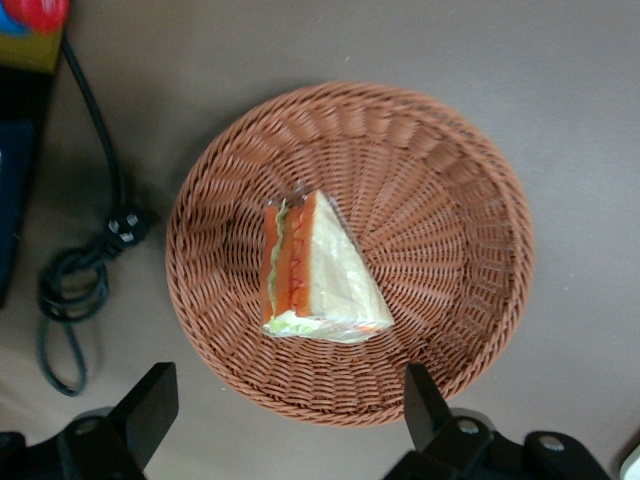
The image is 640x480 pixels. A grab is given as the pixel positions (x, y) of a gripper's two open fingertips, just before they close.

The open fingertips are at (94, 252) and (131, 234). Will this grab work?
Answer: No

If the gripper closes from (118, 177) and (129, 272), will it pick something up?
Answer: Yes

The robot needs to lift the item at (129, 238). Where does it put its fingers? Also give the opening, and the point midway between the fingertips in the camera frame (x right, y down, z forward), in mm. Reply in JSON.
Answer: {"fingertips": [[77, 232], [129, 264]], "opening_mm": 54, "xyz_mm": [-203, 3, 358]}

